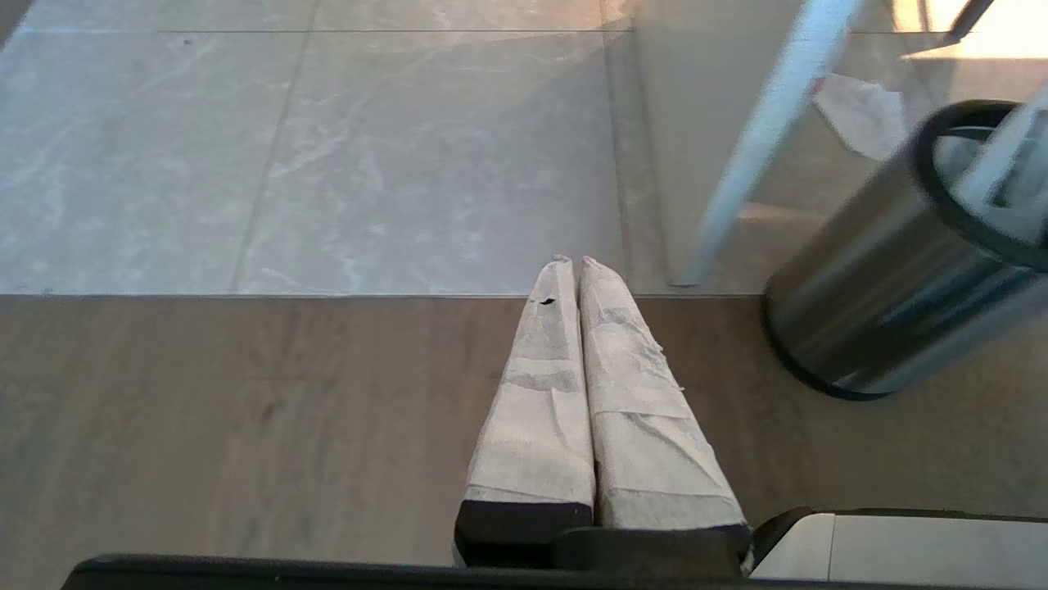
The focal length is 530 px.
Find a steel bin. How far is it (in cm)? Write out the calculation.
Location: (884, 304)
Edge pixels: (867, 180), (966, 352)
Apparent size = √((966 - 867)² + (352 - 180)²) = 198 px
Real size ≈ 22.3 cm
Depth = focal length × real size / apparent size = 530 × 22.3 / 198 = 59.7 cm
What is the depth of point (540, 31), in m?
1.094
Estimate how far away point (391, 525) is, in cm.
66.8
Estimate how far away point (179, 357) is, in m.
0.766
